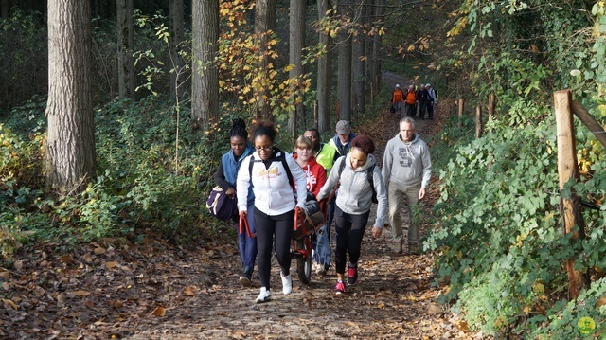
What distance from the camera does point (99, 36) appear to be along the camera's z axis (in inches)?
1037

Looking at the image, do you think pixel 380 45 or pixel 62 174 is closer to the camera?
pixel 62 174

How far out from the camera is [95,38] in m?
25.2

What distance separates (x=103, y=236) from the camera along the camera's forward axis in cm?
868

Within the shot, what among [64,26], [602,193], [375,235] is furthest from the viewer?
[64,26]

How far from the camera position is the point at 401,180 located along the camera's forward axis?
9789mm

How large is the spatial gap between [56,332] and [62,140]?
364 cm

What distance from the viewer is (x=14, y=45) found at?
77.0 feet

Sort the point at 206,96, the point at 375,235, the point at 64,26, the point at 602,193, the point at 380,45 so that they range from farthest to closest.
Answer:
the point at 380,45, the point at 206,96, the point at 64,26, the point at 375,235, the point at 602,193

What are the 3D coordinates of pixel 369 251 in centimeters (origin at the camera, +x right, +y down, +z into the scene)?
(110, 134, 1092)

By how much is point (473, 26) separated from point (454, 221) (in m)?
2.68

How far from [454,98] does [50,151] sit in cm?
2036

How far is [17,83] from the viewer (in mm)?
23297

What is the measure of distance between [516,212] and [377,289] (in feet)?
8.40

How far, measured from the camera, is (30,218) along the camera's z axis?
8602 mm

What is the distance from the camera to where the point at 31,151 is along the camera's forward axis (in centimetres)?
977

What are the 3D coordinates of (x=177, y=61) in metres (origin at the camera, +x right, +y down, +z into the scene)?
(-4.96, -4.30, 26.17)

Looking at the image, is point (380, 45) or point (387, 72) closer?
point (380, 45)

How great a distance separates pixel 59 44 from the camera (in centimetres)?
903

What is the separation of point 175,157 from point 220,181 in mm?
3886

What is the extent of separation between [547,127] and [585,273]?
1.47m

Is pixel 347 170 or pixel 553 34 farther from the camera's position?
pixel 553 34

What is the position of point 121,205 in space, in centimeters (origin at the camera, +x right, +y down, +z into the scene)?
(-256, 51, 934)
